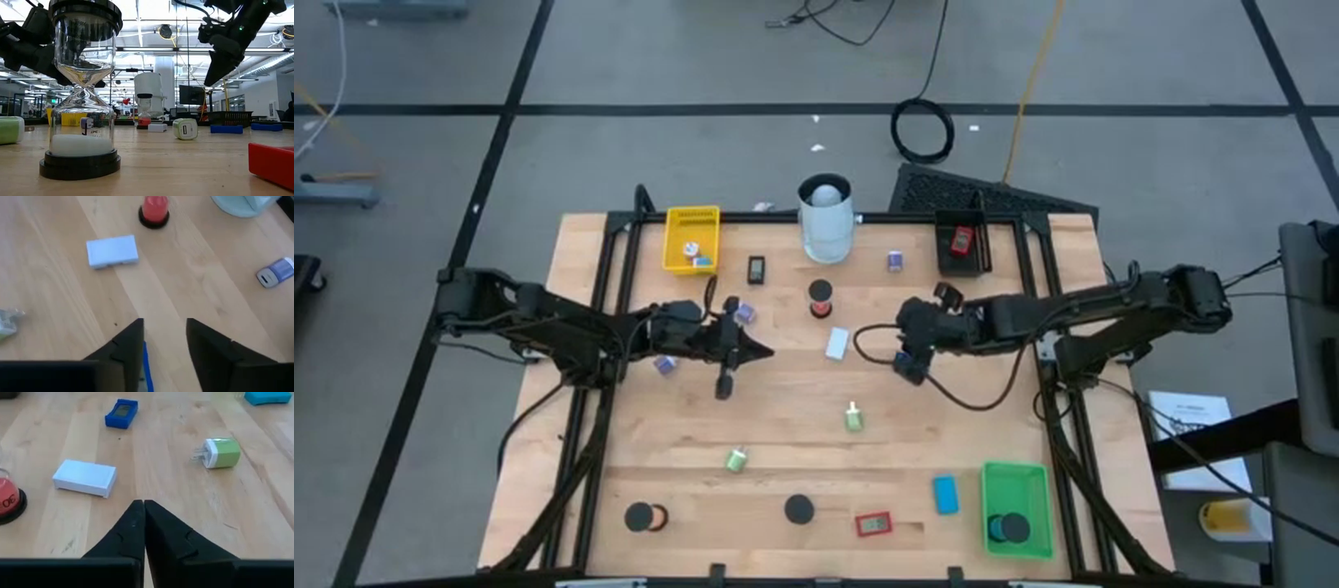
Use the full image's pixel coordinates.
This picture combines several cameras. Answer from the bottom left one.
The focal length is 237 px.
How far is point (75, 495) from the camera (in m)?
0.249
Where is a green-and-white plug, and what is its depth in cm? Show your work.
Position in the image: (219, 453)
Edge pixels: (195, 453), (239, 453)
Size in the image = 239 - 195 = 44 px
Actual size ~ 5.1 cm
Depth = focal length * actual size / size in the image = 237 * 5.1 / 44 = 27.5 cm
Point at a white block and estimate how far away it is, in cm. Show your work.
Position in the image: (85, 477)
Edge pixels: (56, 471), (113, 482)
Size in the image = sqrt((113 - 56)**2 + (482 - 471)**2) = 58 px
Actual size ~ 6.3 cm
Depth = focal length * actual size / size in the image = 237 * 6.3 / 58 = 25.7 cm
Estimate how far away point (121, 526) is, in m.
0.077
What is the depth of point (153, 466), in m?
0.281
